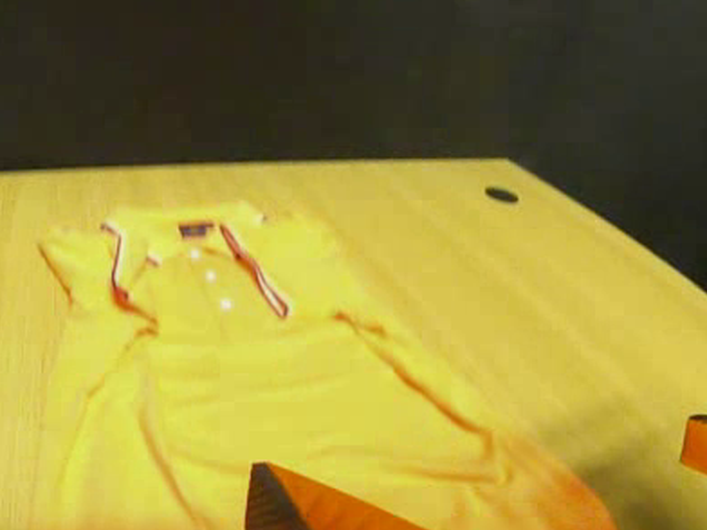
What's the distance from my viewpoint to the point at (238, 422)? 37.1cm.
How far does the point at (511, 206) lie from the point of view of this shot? 88.2cm.
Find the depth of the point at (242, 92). 78.3cm.
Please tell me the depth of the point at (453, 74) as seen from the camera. 91.5cm.
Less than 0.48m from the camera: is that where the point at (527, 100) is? No.
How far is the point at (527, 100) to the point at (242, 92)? 55.2cm.
